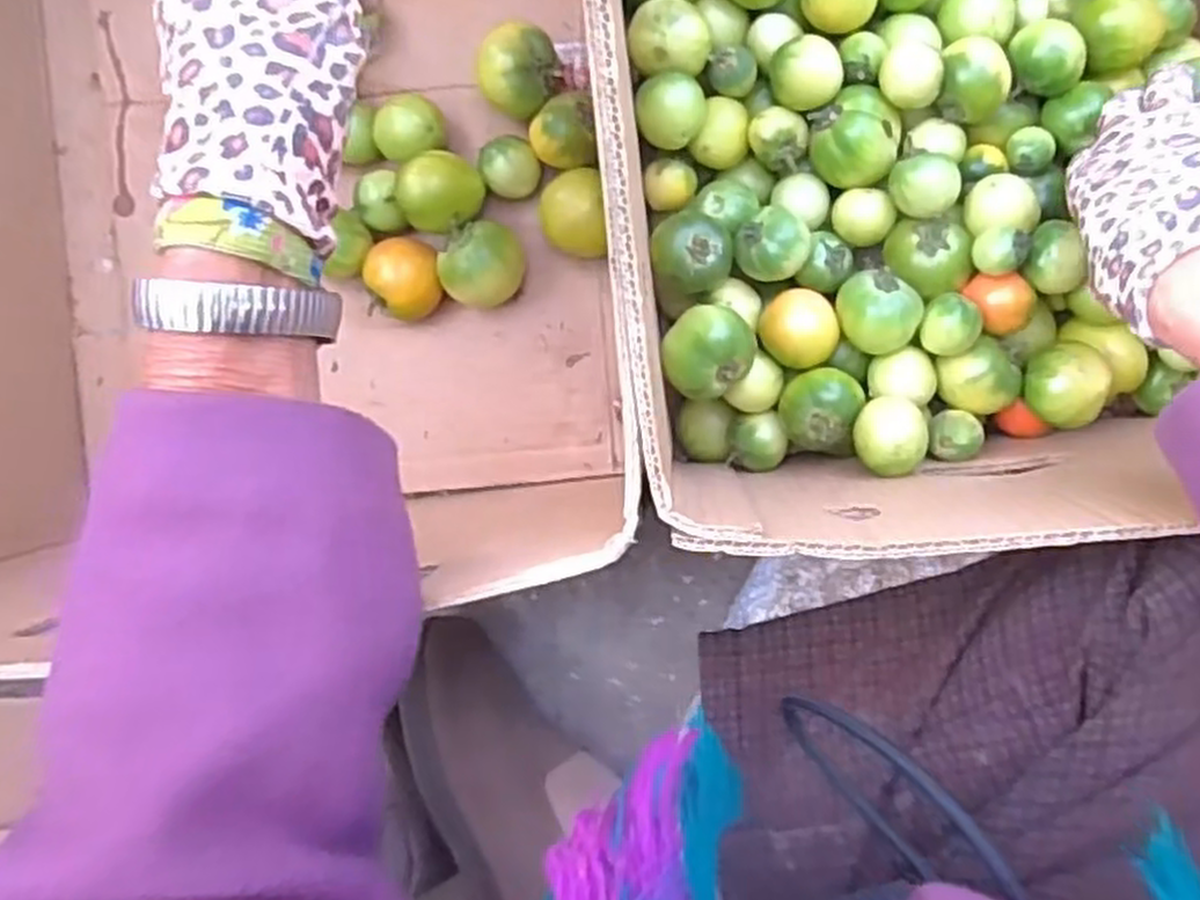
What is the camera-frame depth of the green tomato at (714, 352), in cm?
42.6
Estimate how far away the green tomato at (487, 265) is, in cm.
48.1
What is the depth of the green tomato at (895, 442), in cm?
42.8
